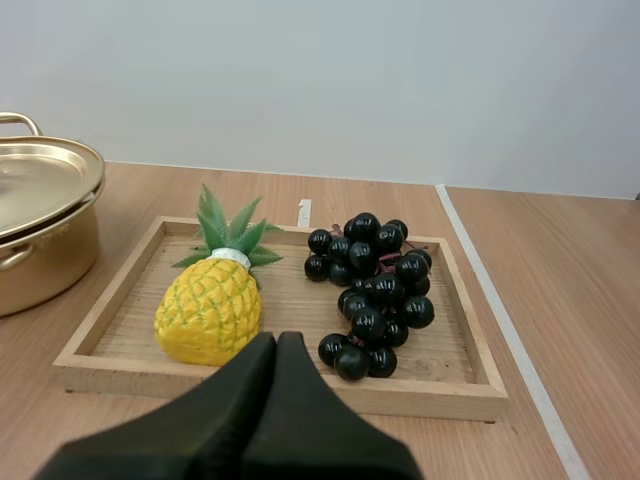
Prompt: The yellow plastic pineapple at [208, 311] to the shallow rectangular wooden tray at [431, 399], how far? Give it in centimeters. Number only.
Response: 13.6

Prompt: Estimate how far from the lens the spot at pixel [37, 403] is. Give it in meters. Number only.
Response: 0.223

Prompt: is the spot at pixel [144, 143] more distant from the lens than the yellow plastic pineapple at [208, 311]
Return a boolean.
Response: True

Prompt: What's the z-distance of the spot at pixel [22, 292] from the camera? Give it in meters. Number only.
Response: 0.263

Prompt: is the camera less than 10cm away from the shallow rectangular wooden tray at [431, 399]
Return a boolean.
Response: False

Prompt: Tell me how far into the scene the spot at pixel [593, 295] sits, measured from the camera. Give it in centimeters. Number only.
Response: 33.5

